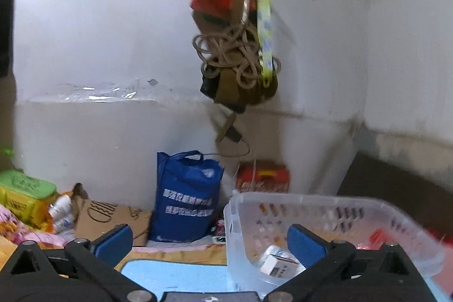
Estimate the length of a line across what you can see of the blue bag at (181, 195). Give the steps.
Actual size ≈ 24.4 cm
Edges: (156, 193), (218, 199)
Apparent size = sqrt((218 - 156)^2 + (199 - 193)^2) = 62 px
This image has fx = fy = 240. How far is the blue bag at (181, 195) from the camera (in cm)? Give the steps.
Distance = focal length * actual size / apparent size = 240 * 24.4 / 62 = 94.5 cm
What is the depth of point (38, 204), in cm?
74.3
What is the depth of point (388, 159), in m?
1.02
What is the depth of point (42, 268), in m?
0.07
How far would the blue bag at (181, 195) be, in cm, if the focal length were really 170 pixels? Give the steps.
Distance = focal length * actual size / apparent size = 170 * 24.4 / 62 = 66.9 cm
